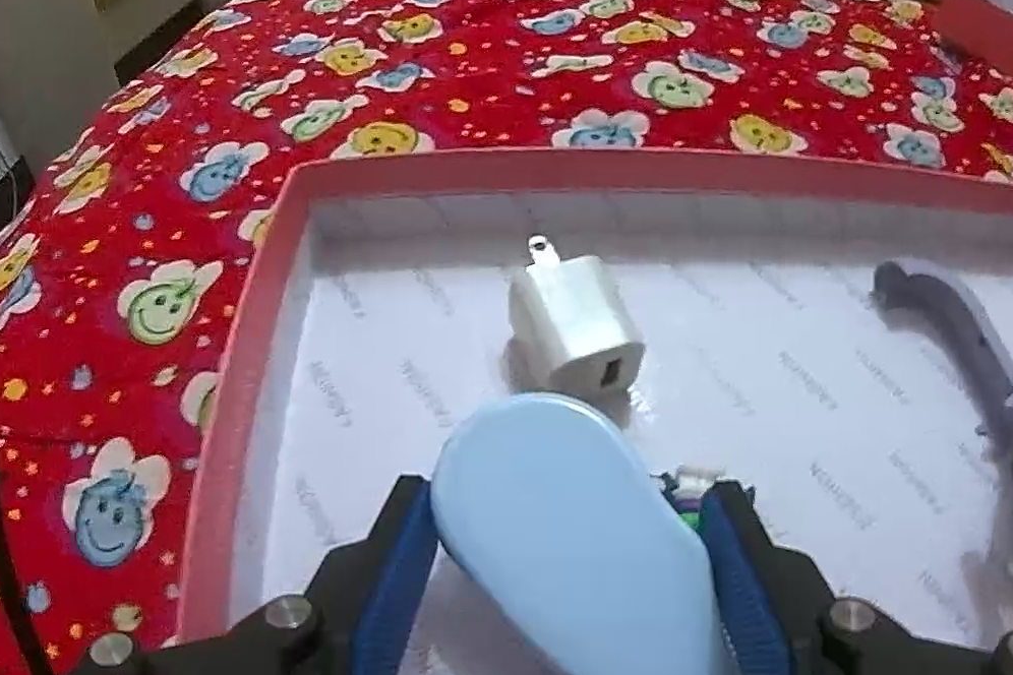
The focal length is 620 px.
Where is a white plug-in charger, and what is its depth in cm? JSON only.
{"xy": [576, 332], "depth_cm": 14.7}
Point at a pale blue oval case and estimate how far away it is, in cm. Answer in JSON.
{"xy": [547, 507], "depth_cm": 11.0}
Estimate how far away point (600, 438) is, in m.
0.116
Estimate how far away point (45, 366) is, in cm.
15.8
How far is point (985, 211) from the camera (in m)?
0.193
